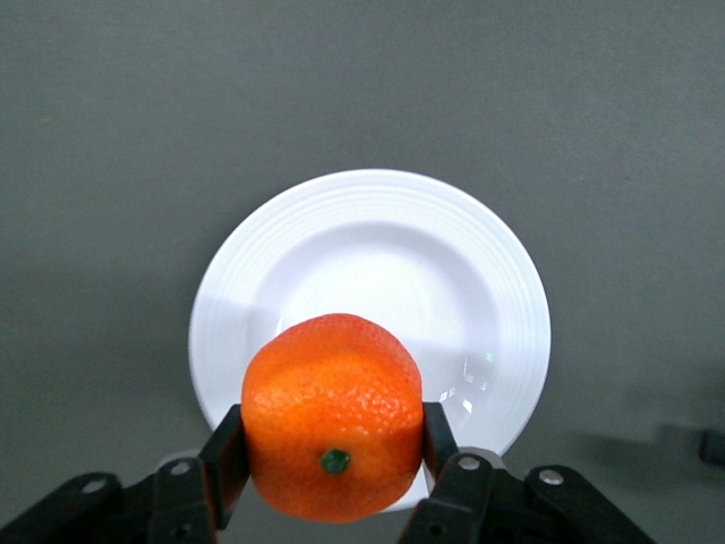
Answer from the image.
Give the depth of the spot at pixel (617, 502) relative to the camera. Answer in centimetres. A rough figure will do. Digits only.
33
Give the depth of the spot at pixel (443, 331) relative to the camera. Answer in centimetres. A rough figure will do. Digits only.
28
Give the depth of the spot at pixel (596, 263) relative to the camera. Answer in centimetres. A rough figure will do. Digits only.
29
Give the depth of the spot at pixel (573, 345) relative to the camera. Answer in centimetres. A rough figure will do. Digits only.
30
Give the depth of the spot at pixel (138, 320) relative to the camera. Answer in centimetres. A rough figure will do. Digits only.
29
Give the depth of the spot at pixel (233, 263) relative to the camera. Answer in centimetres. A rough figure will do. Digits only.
25
